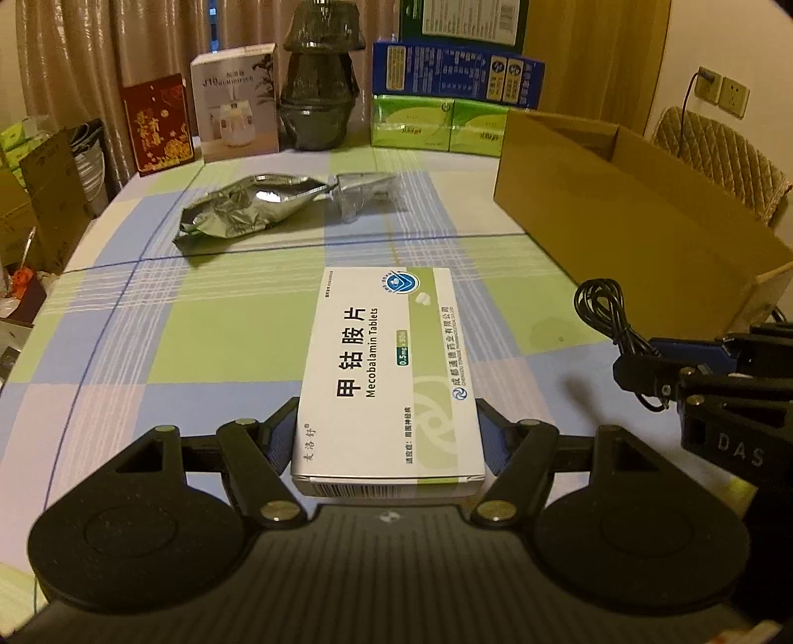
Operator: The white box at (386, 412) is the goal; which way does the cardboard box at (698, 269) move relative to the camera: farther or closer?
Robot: closer
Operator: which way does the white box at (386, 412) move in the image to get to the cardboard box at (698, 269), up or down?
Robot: up
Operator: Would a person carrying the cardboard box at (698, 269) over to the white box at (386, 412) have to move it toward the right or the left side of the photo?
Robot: left
